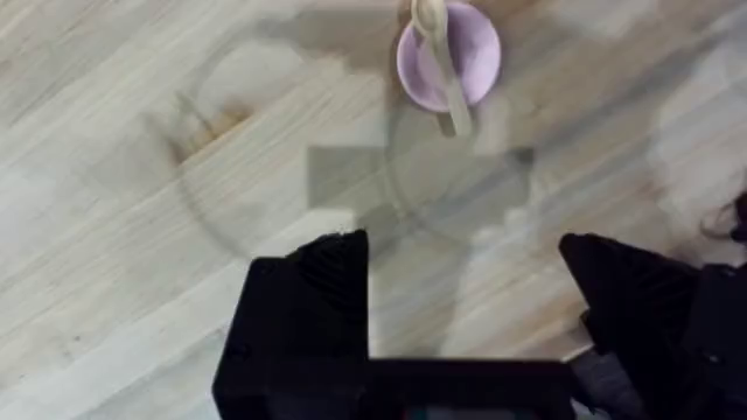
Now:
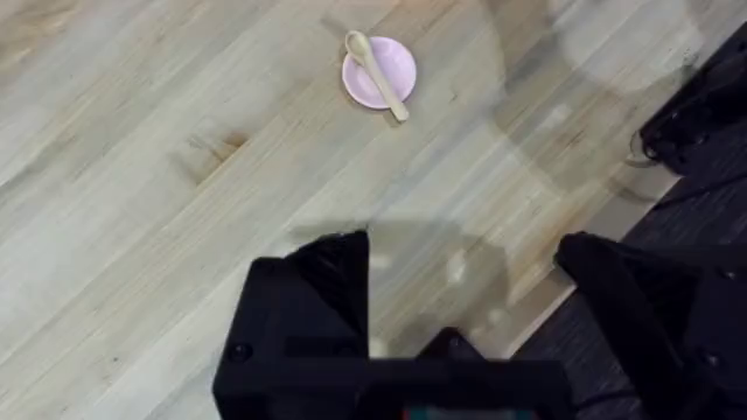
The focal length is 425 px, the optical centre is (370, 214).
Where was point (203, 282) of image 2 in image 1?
[182, 277]
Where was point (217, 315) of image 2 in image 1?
[196, 313]
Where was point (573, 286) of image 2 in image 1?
[591, 344]
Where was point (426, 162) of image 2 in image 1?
[475, 187]
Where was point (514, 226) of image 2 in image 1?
[550, 277]
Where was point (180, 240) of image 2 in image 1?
[156, 226]
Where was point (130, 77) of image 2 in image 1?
out of view
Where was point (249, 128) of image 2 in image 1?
[256, 99]
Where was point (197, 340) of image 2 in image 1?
[172, 333]
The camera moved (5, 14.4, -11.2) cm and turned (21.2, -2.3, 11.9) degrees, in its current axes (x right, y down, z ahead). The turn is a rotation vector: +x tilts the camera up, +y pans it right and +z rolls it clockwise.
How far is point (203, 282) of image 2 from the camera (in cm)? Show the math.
In image 1: (182, 277)
Lens distortion: small
Without the rotation = (182, 277) rotated by (-21.2, 2.3, -11.9) degrees = (212, 496)
Parallax in y = 496 - 282 = 214 px
Pixels from centre = 496 - 214 = 282 px
Depth = (focal length × move down - pixels from centre × move ahead) / parallax = (425 × 14.4 - 282 × (-11.2)) / 214 = (6120 - (-3158.4)) / 214 = 9278.4 / 214 = 43.4 cm
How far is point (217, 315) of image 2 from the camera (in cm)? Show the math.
In image 1: (196, 313)
Lens distortion: small
Without the rotation = (196, 313) rotated by (-21.2, 2.3, -11.9) degrees = (230, 541)
Parallax in y = 541 - 315 = 226 px
Pixels from centre = 541 - 214 = 327 px
Depth = (focal length × move down - pixels from centre × move ahead) / parallax = (425 × 14.4 - 327 × (-11.2)) / 226 = (6120 - (-3662.4)) / 226 = 9782.4 / 226 = 43.3 cm
